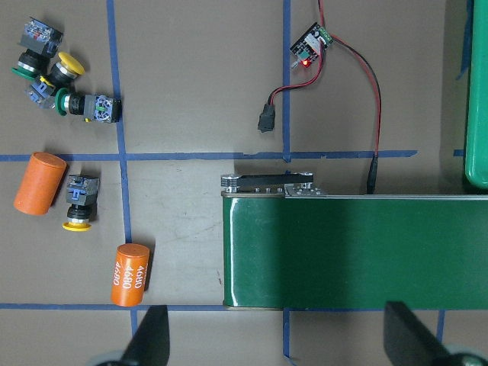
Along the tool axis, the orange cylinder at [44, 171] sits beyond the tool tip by 13 in.
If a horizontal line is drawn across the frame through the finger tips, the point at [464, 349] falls below it.
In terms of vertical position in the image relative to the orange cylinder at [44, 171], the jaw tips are further down.
